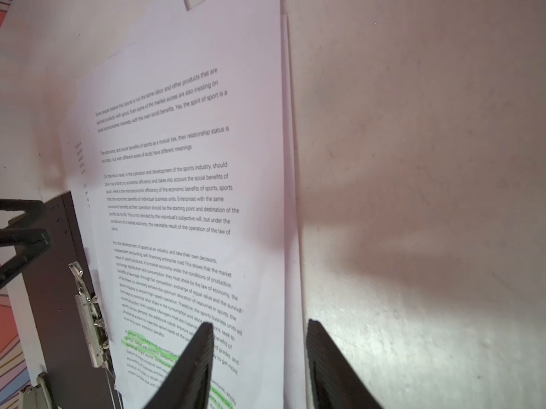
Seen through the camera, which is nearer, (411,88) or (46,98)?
(411,88)

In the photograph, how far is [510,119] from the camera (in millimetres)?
83

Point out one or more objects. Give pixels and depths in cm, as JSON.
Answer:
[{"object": "metal spine clip", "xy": [92, 318], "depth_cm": 22.3}]

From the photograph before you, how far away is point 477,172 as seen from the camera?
0.291 ft

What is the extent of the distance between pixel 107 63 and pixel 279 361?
0.244 metres

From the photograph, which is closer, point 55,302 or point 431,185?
point 431,185

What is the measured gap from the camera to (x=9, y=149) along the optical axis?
0.313 m

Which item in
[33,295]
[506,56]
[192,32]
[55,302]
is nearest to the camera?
[506,56]

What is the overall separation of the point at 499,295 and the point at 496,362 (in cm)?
2.5

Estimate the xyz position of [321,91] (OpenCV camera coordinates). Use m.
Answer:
(0.022, -0.049, 0.109)

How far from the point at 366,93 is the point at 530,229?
2.87 inches

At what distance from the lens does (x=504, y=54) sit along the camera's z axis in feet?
0.268

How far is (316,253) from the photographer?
12.0 centimetres

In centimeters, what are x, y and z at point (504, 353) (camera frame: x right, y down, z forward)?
(8.7, 5.3, 9.3)

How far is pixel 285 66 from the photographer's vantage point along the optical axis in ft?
0.374

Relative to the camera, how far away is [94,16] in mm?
179

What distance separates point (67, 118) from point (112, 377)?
275 mm

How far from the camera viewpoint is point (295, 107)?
115 mm
